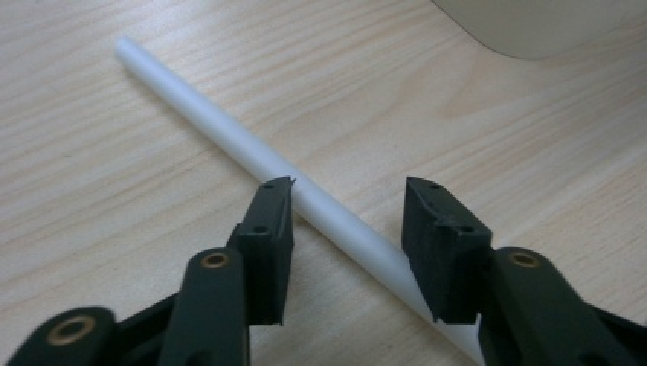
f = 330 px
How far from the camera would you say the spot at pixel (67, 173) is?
Approximately 12.0 centimeters.
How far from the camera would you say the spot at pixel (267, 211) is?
Approximately 7.7 centimeters.
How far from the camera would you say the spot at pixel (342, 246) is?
Approximately 10.6 centimeters.
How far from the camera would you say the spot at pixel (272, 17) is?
Approximately 15.8 centimeters.
